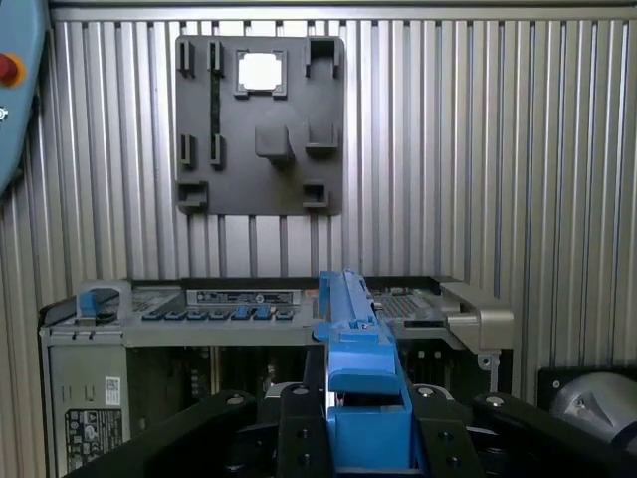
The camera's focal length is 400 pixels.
**What's the distance from my viewpoint to the spot at (244, 237)? No need to be exact.**
approximately 50 cm

**In this picture, how far from the camera is the spot at (150, 390)? No need to be exact.**
approximately 39 cm

**Which sits in front relative to the camera, the spot at (118, 428) or the spot at (379, 277)?**
the spot at (118, 428)

**How distant is the spot at (233, 375) from the spot at (101, 45)? No need to be exact.**
approximately 44 cm

**How far does the camera sit from the spot at (313, 218)? No need to be exact.**
approximately 50 cm

